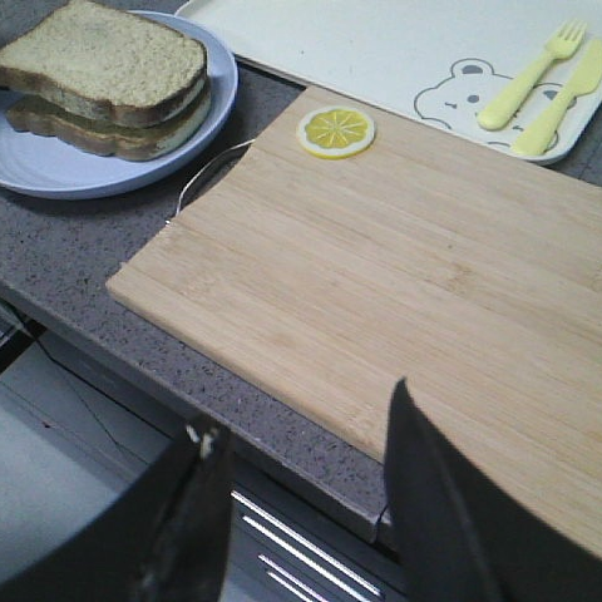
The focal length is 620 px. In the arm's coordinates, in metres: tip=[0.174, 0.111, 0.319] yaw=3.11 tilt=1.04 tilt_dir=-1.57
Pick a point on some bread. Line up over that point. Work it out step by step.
Bread: at (108, 63)
Going straight down, the gripper lands: below the image
Offset right in the image ≈ -0.149 m
Offset up in the image ≈ 0.374 m
Image right, in the arm's axes = (cos(yaw), sin(yaw)) = (cos(3.11), sin(3.11)) = (-1.000, 0.032)
Image up, in the arm's axes = (-sin(yaw), cos(yaw)) = (-0.032, -1.000)
Move = offset right · image right + offset up · image up = -0.149 · (-1.000, 0.032) + 0.374 · (-0.032, -1.000) = (0.137, -0.379) m
Target = tip + move = (0.174, 0.111) + (0.137, -0.379) = (0.311, -0.268) m
Length of the move = √(0.137² + (-0.379)²) = 0.403 m
Already lined up (within 0.02 m)? 0.403 ≥ 0.02, so no
